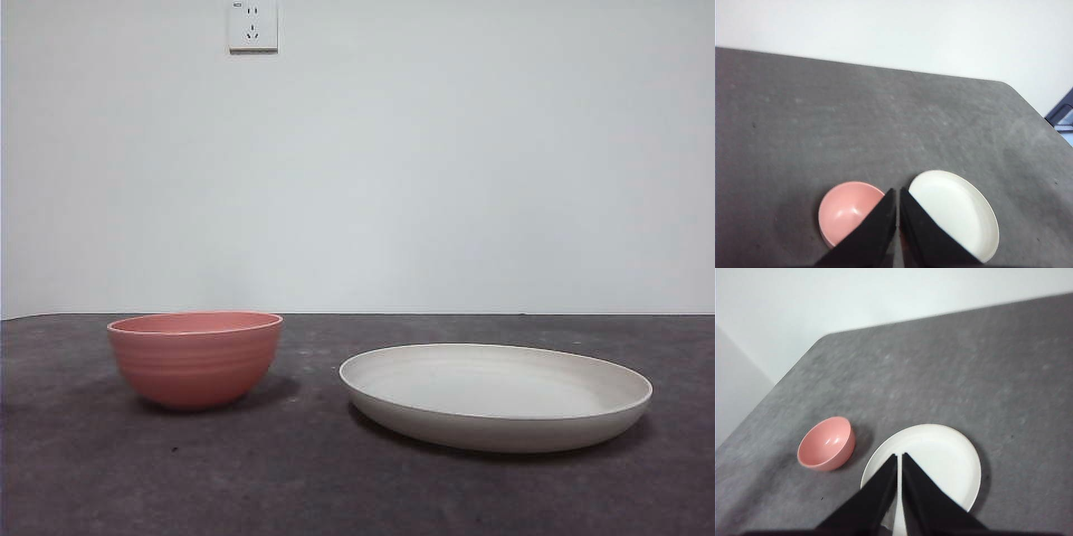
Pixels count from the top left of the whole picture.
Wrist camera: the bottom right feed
Operator: Please tell me the depth of the bowl at pixel (x=825, y=444) as seen from the camera. Use cm. Digits only.
Robot: 55.8
Operator: Please tell me the depth of the plate at pixel (x=938, y=460) as seen from the camera. Use cm. Digits only.
Robot: 43.1
Operator: Please tell me the depth of the point at (x=970, y=305) as seen from the camera. Use cm. Digits only.
Robot: 72.5
Operator: Please tell me the depth of the point at (x=881, y=327) as seen from the camera. Use cm. Digits only.
Robot: 88.7
Operator: Please tell me the depth of the point at (x=913, y=412) as seen from the camera. Use cm. Digits only.
Robot: 53.5
Operator: Please tell me the depth of the point at (x=788, y=405) as seen from the camera. Use cm. Digits only.
Robot: 76.6
Operator: How far does the plate at pixel (x=938, y=460) sit from the point at (x=800, y=389) (cm)? Digits only.
Robot: 55.8
Operator: At what distance from the camera does the point at (x=901, y=323) appear (cm)? Digits only.
Robot: 84.2
